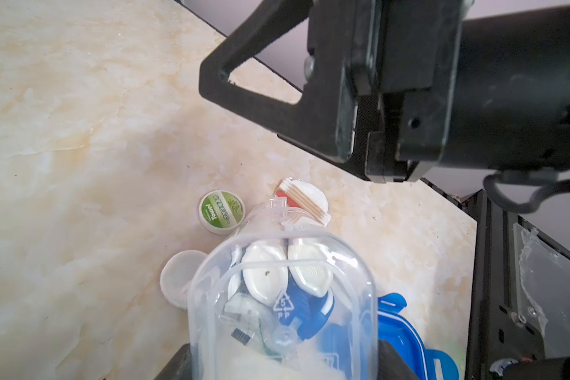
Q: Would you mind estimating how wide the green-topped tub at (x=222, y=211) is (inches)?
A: About 1.9 inches.
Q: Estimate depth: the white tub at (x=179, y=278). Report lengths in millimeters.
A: About 214 millimeters.
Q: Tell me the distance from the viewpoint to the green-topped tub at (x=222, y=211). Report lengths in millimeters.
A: About 262 millimeters.
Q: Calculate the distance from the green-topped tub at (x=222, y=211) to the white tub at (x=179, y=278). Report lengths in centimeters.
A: About 7.7 centimeters.
